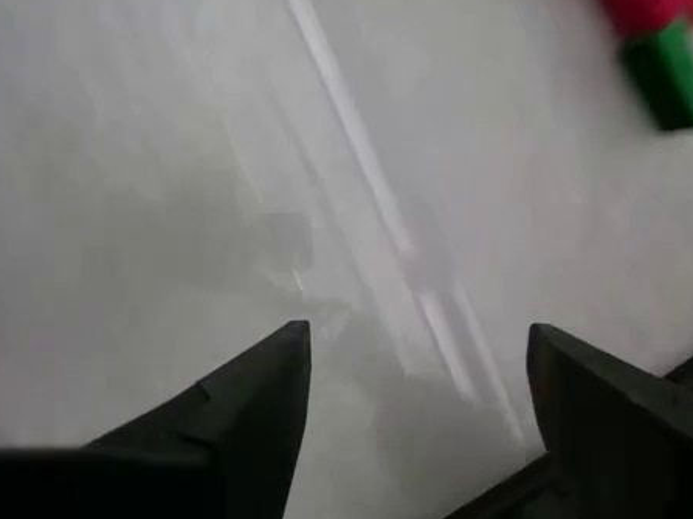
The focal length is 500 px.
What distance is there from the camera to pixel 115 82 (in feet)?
0.750

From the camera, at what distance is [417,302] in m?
0.277

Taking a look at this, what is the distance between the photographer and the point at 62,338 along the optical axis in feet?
0.769

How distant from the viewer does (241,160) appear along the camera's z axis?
24.5 cm

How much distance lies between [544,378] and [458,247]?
185 mm

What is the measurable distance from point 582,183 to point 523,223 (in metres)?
0.047

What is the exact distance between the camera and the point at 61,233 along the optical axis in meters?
0.230

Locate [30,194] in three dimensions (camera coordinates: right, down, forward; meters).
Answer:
(-0.137, -0.028, 0.225)

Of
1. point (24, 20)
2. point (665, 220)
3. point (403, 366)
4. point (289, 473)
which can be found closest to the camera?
point (289, 473)

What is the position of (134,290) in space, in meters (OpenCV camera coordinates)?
(-0.098, 0.014, 0.240)

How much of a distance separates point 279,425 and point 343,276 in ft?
0.609

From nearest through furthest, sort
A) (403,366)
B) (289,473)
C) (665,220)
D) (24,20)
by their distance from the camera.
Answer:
(289,473), (24,20), (403,366), (665,220)

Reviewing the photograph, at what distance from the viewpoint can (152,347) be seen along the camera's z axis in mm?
245

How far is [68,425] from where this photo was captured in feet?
0.784

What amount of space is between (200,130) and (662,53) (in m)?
0.260

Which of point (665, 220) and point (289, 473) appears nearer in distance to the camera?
point (289, 473)

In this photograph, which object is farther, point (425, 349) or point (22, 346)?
point (425, 349)

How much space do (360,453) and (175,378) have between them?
0.107 meters

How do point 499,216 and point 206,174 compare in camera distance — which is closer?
point 206,174

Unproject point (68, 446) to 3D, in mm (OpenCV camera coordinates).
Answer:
(-128, 87, 240)

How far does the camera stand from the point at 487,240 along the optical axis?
283 millimetres

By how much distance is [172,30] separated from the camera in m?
0.232

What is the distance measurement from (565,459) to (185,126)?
0.212 meters
